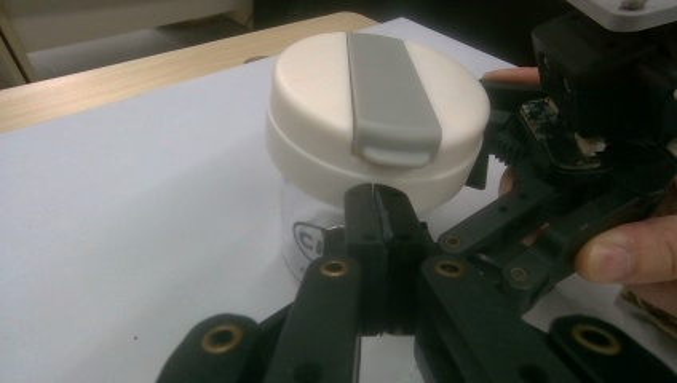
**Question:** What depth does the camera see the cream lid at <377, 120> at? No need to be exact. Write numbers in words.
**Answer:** one hundred one millimetres

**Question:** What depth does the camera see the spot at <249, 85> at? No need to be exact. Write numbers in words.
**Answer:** three hundred twenty-nine millimetres

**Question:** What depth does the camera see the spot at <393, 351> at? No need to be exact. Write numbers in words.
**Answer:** one hundred seventy-three millimetres

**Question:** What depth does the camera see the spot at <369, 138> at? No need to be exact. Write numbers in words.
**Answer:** ninety-eight millimetres

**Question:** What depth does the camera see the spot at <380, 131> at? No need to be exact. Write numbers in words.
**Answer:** ninety-nine millimetres

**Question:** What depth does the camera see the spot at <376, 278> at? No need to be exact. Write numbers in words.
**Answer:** seventy-seven millimetres

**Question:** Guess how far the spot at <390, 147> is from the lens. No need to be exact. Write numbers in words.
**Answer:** ninety-nine millimetres

